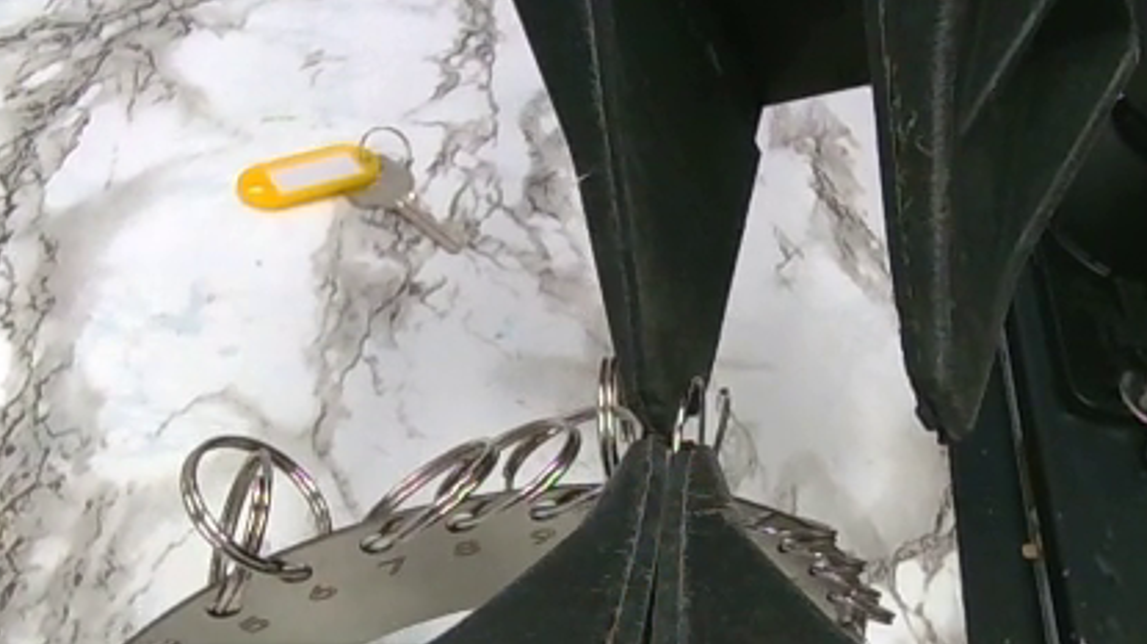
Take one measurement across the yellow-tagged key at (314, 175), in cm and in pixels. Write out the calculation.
True span ≈ 4.9 cm
Edges: (238, 193), (378, 160)
Apparent span = √((378 - 238)² + (193 - 160)²) = 144 px
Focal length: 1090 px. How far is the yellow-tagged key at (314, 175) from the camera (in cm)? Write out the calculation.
Distance from the camera = focal length · true span / apparent span = 1090 · 4.9 / 144 = 37.1 cm
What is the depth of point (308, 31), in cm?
43.5
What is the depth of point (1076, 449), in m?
0.391
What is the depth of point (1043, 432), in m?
0.394
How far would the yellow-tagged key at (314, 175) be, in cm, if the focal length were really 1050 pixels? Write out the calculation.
Distance from the camera = focal length · true span / apparent span = 1050 · 4.9 / 144 = 35.7 cm
